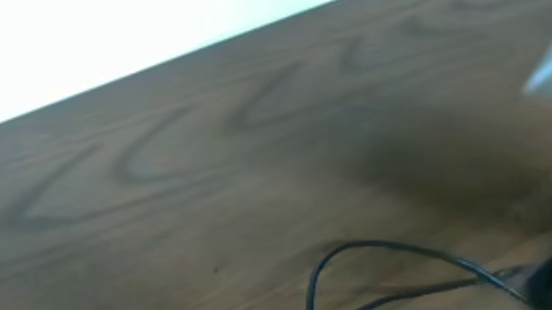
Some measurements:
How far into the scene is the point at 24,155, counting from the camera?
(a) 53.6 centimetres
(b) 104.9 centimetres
(a)
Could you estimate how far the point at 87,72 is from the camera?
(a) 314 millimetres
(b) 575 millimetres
(b)
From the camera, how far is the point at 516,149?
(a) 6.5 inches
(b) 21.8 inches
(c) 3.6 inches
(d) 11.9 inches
(b)
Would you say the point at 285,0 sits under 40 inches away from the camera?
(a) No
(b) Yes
(b)
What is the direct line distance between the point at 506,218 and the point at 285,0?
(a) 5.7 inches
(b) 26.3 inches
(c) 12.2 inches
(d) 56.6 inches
(c)
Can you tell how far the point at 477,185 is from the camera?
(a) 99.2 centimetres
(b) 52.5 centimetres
(b)
